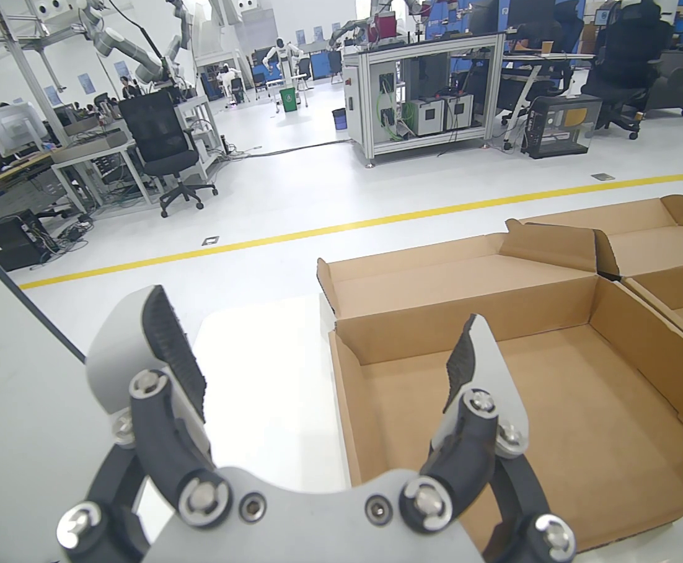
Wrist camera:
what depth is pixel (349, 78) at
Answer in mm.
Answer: Maybe 2883 mm.
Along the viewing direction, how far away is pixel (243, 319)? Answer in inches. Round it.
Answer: The depth is 18 in.
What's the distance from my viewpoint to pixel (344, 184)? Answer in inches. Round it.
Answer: Its depth is about 109 in.
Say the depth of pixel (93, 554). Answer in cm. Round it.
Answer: 5 cm or so.
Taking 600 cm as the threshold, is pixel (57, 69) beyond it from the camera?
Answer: No.
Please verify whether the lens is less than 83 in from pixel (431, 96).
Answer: No.
